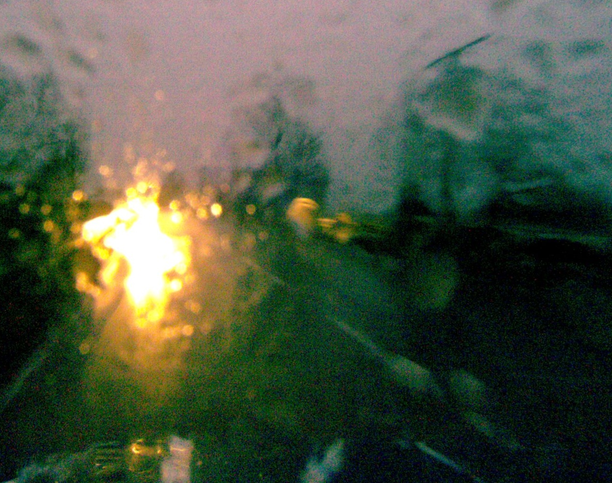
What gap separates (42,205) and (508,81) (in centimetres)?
3493

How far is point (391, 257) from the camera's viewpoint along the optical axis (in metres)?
13.1

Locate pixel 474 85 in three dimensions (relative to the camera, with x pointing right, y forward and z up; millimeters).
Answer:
(7481, 24264, 7400)

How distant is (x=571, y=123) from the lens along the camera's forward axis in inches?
1500

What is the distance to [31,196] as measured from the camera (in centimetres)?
2730

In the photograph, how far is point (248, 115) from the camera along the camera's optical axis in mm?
65127

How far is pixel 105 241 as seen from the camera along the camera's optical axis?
1834 cm

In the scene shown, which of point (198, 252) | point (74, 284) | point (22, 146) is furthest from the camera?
point (22, 146)

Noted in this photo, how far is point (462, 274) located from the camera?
35.3ft

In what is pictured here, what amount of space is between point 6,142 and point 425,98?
1152 inches

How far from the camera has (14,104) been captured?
25.6 m

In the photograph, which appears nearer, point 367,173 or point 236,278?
point 236,278

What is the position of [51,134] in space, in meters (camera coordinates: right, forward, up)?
(-15.45, 25.22, 6.49)

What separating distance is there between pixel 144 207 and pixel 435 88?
20.7 metres

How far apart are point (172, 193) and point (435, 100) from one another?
5858 cm

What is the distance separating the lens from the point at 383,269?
11.2 metres

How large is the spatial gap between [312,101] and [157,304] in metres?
61.4

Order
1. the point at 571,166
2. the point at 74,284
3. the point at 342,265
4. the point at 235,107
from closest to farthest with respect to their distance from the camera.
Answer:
the point at 74,284, the point at 342,265, the point at 571,166, the point at 235,107

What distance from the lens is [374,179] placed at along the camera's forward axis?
2100cm

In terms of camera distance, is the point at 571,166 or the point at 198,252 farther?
the point at 571,166

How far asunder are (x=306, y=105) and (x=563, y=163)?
34.5m

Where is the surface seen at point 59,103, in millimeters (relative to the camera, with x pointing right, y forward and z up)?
(-14558, 24466, 8143)

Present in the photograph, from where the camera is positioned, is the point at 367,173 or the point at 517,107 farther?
the point at 517,107
